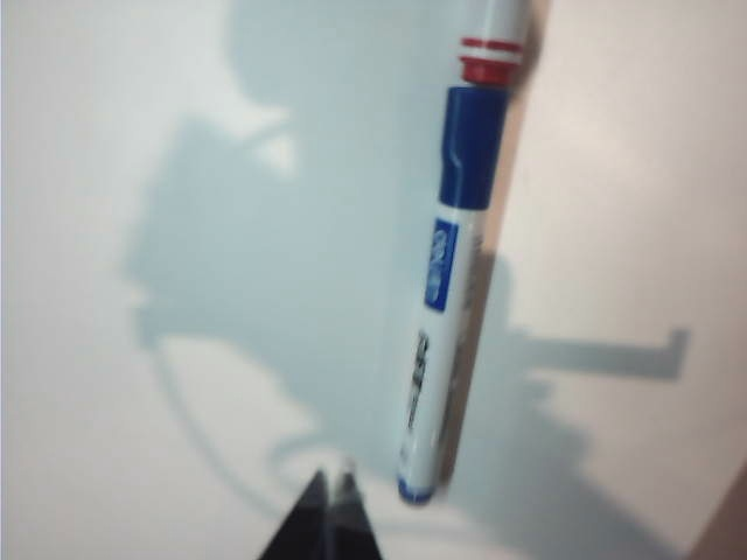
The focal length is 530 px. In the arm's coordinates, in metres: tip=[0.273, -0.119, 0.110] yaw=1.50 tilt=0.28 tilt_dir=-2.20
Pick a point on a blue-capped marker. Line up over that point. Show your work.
Blue-capped marker: at (449, 292)
Going straight down, the gripper lands at: (415, 316)
Gap right in the image ≈ 0.011 m
Gap up in the image ≈ 0.012 m
Image right, in the arm's axes = (cos(yaw), sin(yaw)) = (cos(1.50), sin(1.50)) = (0.071, 0.997)
Image up, in the arm's axes = (-sin(yaw), cos(yaw)) = (-0.997, 0.071)
Move = gap right · image right + gap up · image up = 0.011 · (0.071, 0.997) + 0.012 · (-0.997, 0.071) = (-0.011, 0.012) m
Goal = tip + move = (0.273, -0.119) + (-0.011, 0.012) = (0.262, -0.107) m
Length of the move = √((-0.011)² + 0.012²) = 0.016 m
Lined up to begin with (within 0.02 m)? 0.016 < 0.02, so yes
